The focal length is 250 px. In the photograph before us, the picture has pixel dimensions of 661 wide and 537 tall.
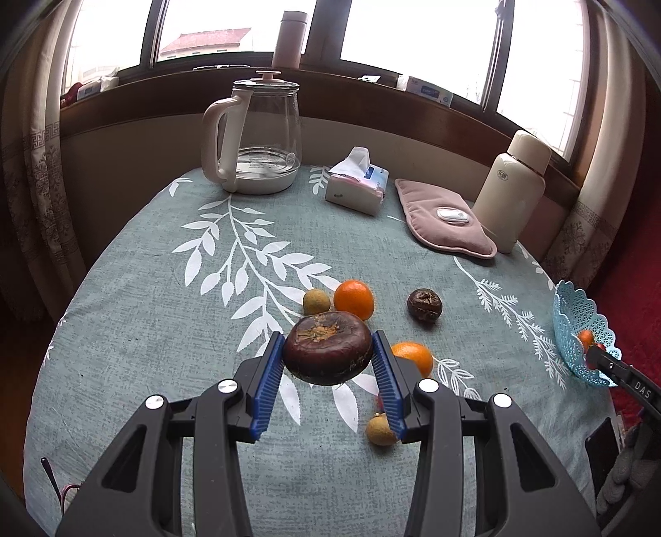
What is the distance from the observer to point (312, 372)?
0.314 feet

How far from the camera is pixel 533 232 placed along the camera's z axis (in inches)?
28.64

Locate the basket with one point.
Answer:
[576,327]

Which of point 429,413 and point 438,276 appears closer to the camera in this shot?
point 429,413

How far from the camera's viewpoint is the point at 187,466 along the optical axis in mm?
112

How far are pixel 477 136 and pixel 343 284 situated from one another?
0.611m

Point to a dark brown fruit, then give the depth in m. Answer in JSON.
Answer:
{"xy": [326, 351], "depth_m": 0.097}

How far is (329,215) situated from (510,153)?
1.234 feet

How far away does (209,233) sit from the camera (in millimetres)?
287

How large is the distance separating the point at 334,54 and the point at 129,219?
756 millimetres

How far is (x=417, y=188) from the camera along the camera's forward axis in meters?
0.467

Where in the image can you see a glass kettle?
[256, 136]

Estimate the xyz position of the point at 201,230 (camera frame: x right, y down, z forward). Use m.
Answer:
(-0.159, -0.054, 0.288)

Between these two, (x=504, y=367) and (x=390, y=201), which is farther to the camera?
(x=390, y=201)

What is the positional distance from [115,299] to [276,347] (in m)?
0.208

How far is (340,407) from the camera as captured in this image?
0.175 metres

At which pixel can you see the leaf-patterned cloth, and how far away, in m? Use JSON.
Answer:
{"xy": [165, 330], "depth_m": 0.185}

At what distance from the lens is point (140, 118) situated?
42.6 centimetres

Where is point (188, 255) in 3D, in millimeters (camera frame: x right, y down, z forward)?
(-156, -20, 253)

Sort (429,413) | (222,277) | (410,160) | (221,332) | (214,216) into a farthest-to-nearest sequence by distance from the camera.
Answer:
(410,160) > (214,216) > (222,277) > (221,332) > (429,413)

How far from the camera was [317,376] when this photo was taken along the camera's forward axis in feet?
0.315
